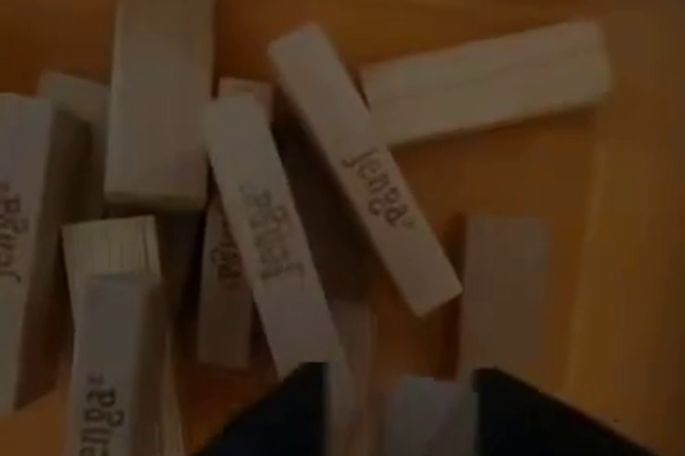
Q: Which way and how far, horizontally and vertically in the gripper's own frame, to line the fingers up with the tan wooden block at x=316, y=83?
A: left 1.9 cm, up 4.9 cm
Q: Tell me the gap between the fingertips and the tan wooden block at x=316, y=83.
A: 8.1 cm
